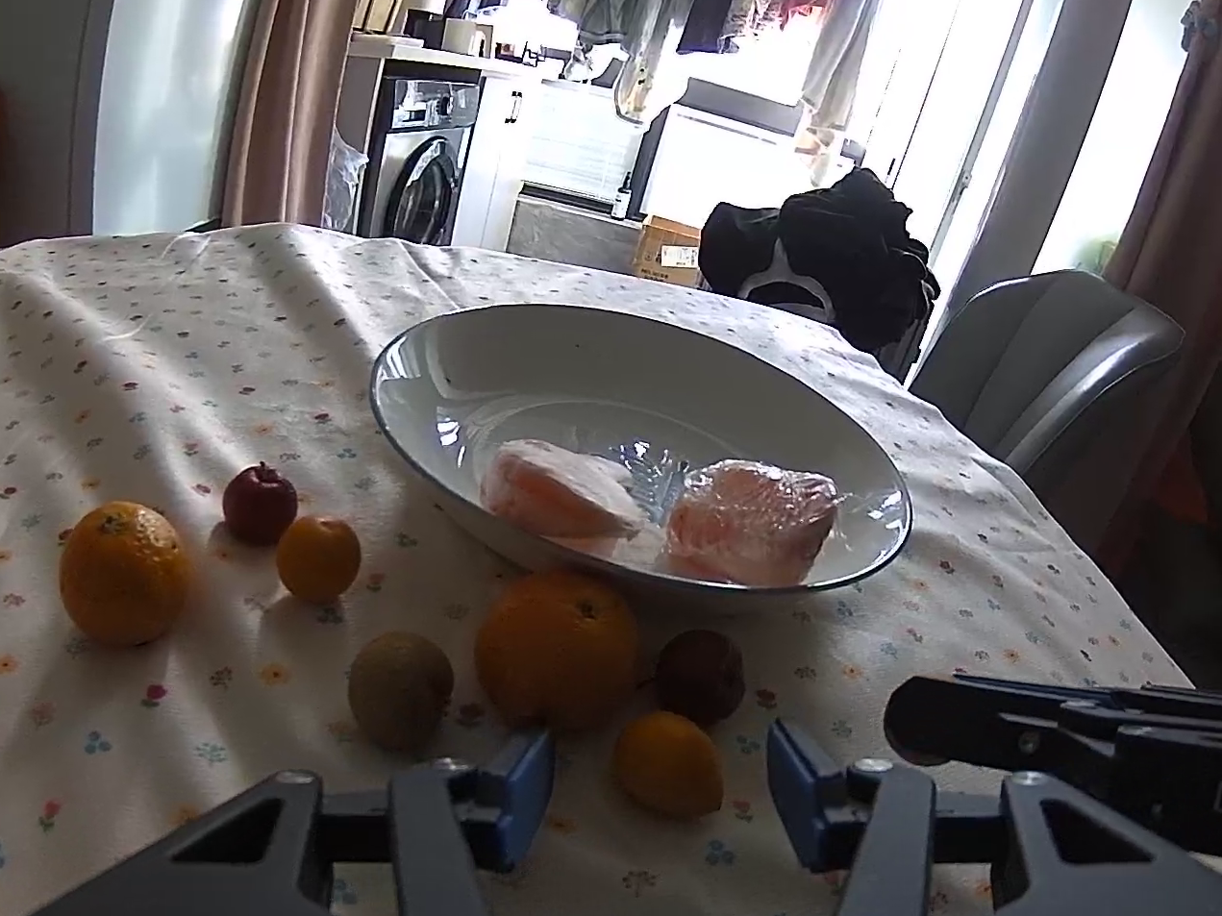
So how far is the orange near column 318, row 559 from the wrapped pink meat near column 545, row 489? 6.9 centimetres
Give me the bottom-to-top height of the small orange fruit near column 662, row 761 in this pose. 1.9 centimetres
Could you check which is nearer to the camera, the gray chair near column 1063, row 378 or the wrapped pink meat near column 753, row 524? the wrapped pink meat
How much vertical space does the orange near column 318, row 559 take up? 2.1 centimetres
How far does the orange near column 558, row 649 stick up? 3.4 centimetres
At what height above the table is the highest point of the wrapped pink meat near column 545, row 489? 5.1 centimetres
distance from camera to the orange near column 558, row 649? 16.6 centimetres
